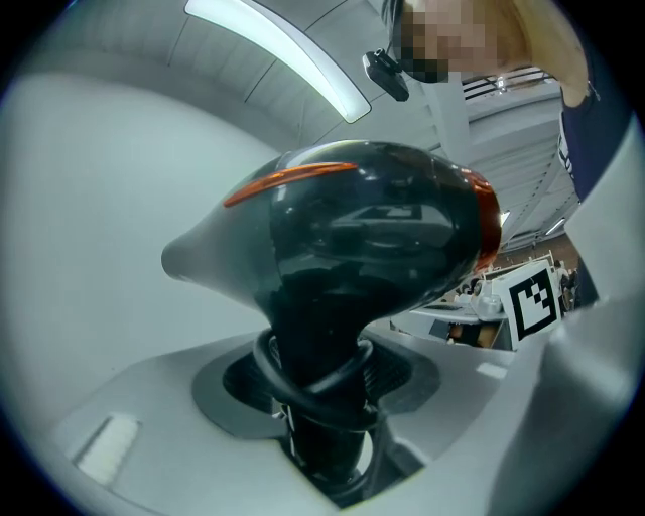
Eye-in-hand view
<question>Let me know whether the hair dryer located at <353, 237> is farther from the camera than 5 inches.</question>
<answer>No.</answer>
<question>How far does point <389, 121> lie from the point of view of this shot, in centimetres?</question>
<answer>Depth: 103 centimetres.</answer>
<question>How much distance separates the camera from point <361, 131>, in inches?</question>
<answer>Somewhere near 45 inches.</answer>
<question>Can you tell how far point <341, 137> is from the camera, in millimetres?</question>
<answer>Close to 1215 millimetres.</answer>
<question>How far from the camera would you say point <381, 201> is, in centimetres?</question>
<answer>That's 6 centimetres.</answer>
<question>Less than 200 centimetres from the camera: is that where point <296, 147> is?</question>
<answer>Yes.</answer>
